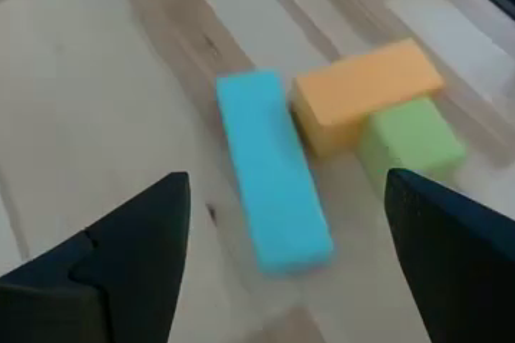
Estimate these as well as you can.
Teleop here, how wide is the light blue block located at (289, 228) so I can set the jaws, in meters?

That'd be about 0.030 meters.

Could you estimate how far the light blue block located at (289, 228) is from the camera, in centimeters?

Somewhere near 18.0 centimeters.

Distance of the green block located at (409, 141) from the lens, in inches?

The green block located at (409, 141) sits about 7.2 inches away.

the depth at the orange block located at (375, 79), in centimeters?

That's 20.0 centimeters.

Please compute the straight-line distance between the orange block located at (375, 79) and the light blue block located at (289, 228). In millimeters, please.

74 millimeters or so.

